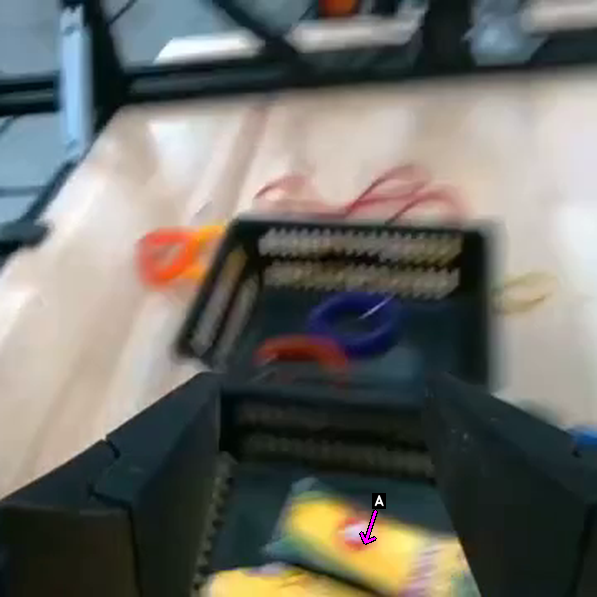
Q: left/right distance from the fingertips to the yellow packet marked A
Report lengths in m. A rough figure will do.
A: The left/right displacement of the yellow packet marked A relative to the tool tip is 0.03 meters right.
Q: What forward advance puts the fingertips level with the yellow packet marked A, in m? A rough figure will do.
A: For the fingertips to be even with the yellow packet marked A, the arm must advance 0.07 meters.
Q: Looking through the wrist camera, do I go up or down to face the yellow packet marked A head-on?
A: Aiming the end effector at the yellow packet marked A requires, in the camera image, a move down.
